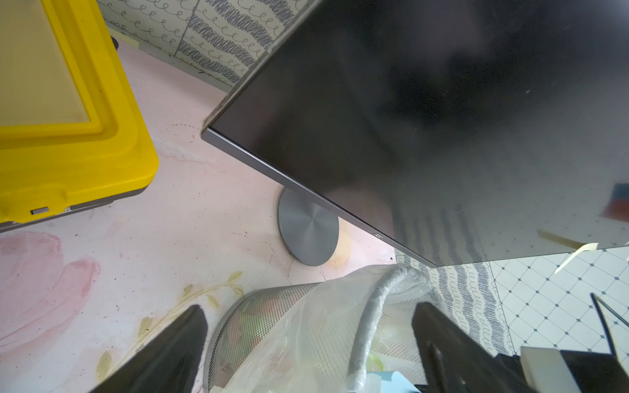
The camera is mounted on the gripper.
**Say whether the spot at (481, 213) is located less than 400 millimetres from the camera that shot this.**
yep

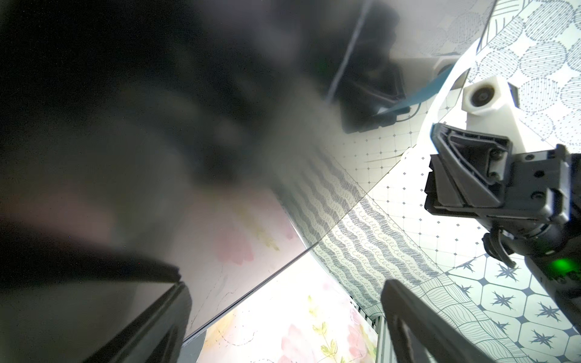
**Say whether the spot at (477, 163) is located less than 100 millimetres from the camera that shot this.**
nope

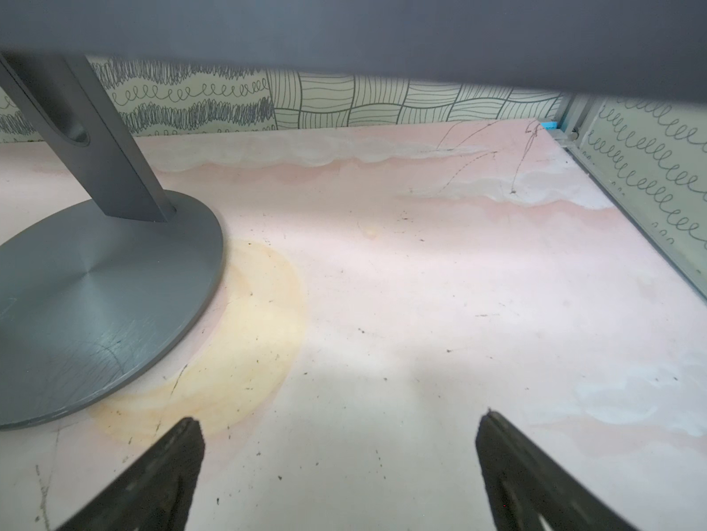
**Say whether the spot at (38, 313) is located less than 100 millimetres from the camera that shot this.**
nope

